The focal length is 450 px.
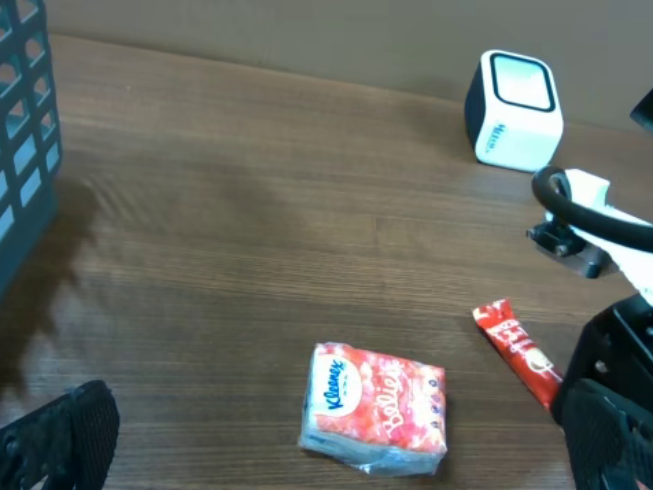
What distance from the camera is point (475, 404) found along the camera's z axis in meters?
0.27

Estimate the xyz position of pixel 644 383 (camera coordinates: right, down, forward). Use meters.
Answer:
(0.133, 0.058, 0.179)

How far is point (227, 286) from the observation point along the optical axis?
11.88 inches

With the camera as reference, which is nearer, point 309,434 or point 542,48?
point 309,434

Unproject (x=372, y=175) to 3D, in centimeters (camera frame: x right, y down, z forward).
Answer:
(4.5, -6.8, 43.2)

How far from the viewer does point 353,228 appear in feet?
1.21

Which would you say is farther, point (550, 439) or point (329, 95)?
point (329, 95)

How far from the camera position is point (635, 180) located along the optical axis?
528 millimetres

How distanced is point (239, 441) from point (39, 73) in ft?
0.75

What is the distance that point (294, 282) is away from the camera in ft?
1.03

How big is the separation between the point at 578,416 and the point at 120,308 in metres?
0.26

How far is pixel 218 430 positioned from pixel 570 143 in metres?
0.56

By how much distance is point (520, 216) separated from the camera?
1.396ft

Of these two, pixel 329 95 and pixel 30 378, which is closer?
pixel 30 378

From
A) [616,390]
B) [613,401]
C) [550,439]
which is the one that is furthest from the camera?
[550,439]

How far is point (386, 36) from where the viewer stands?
1.816 ft

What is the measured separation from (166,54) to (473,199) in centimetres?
40.7

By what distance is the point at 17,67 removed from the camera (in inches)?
9.15

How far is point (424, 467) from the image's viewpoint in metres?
0.22

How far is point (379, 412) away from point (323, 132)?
0.33 m

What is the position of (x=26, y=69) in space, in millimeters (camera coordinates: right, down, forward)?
(-158, -93, 241)

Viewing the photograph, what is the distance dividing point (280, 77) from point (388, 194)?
24.7 centimetres

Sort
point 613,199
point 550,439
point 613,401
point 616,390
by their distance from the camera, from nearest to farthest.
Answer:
1. point 613,401
2. point 616,390
3. point 550,439
4. point 613,199
